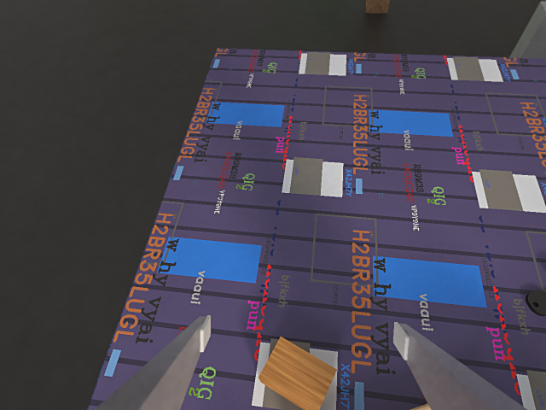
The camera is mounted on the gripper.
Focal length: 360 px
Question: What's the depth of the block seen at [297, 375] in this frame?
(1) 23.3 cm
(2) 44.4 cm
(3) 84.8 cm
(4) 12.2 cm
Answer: (1)

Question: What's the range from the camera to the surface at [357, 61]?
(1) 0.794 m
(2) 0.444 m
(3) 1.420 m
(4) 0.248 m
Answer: (2)

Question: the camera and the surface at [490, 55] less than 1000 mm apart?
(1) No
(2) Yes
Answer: (1)

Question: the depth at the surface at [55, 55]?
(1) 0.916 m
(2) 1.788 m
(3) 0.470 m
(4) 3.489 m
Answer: (2)

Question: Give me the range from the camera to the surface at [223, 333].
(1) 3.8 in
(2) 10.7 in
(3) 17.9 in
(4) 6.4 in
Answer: (2)

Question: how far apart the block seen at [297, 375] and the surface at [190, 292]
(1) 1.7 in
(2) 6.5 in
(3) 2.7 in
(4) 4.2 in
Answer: (4)

